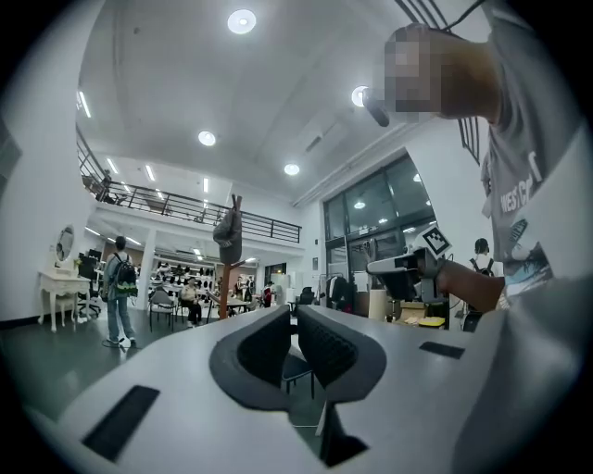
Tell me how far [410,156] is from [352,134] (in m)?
1.664

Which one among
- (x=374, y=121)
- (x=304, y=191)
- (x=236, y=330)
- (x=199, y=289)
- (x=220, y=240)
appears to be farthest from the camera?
(x=304, y=191)

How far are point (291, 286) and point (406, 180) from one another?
202.68 inches

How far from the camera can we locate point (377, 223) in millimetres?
3518

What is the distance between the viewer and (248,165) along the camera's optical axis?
4.410 metres

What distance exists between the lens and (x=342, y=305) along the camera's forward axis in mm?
3390

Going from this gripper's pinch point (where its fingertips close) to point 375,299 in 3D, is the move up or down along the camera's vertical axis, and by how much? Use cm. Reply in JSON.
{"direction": "down", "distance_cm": 8.9}

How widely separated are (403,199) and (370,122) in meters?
2.221

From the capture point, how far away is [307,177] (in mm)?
4860

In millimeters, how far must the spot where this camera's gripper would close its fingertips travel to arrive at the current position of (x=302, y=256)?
5470

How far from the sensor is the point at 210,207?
14.131 ft

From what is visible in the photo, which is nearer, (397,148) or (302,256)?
(397,148)

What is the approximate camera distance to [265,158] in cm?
420.6

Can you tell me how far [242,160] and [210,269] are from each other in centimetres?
376.8

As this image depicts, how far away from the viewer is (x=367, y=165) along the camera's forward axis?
3640 millimetres

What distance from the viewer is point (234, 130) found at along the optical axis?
3233 mm

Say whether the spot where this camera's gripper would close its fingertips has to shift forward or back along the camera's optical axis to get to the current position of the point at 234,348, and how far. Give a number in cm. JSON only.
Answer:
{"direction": "back", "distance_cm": 5.8}

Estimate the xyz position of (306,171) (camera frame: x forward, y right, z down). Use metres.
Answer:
(4.615, 0.430, -2.305)

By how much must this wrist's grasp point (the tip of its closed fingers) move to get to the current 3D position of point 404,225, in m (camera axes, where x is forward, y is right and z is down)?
(2.801, 2.703, -0.350)

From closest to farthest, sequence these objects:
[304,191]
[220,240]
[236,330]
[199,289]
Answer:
[236,330] → [220,240] → [199,289] → [304,191]

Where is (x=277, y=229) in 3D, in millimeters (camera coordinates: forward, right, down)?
(5395, -639, -324)

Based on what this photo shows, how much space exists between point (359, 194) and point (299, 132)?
2615 millimetres

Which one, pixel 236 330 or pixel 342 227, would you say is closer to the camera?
pixel 236 330

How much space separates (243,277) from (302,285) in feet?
8.137

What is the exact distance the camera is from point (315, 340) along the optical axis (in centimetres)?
8.2

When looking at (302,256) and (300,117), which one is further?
(302,256)

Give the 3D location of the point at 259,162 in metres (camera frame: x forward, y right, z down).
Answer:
(4.344, -1.151, -2.548)
